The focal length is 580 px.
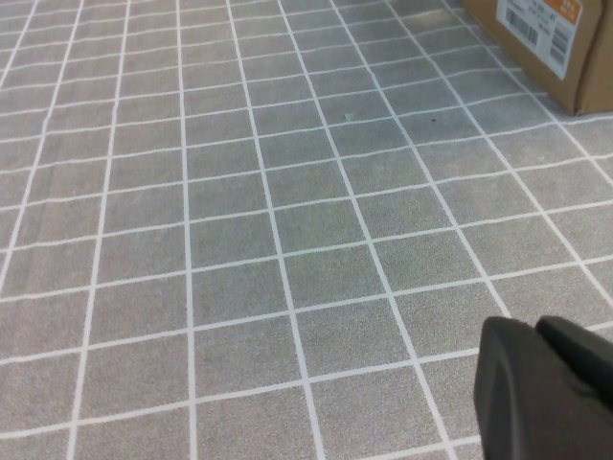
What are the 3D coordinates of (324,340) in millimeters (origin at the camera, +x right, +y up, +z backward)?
(10, -47, -276)

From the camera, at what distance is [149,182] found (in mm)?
379

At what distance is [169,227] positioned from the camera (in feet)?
1.134

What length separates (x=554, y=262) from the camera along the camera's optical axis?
301 mm

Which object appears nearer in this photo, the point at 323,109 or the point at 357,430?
the point at 357,430

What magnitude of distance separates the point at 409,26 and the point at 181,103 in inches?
8.45

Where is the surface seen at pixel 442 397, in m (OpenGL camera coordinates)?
(0.059, -0.066, -0.250)

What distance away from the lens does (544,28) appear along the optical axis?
0.399 m

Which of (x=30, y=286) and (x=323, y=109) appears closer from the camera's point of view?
(x=30, y=286)

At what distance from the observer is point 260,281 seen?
0.308 meters

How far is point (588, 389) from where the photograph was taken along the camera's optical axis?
82 millimetres

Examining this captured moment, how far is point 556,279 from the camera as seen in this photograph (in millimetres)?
292

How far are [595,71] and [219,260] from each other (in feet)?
0.832

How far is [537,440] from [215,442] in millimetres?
201

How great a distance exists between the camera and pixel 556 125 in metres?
0.388

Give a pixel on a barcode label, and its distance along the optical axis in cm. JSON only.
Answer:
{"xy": [541, 24], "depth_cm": 40.1}

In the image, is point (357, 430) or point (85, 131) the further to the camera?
point (85, 131)

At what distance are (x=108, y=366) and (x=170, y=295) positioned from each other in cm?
4.8
